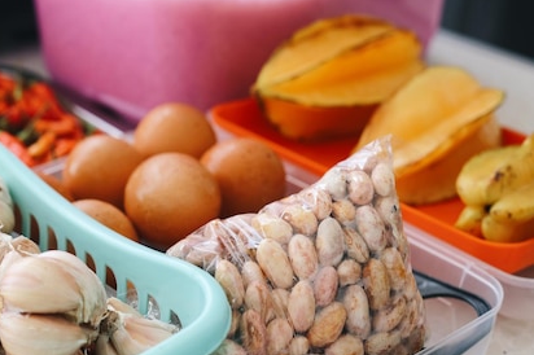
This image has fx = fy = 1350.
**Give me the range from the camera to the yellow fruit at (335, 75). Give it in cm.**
80.1

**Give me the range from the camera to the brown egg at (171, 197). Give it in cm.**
65.6

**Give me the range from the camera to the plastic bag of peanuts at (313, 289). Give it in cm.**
56.3

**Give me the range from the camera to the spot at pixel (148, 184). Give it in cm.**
66.5

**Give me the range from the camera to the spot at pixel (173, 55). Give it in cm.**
79.7

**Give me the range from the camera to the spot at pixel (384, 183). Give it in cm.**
59.1

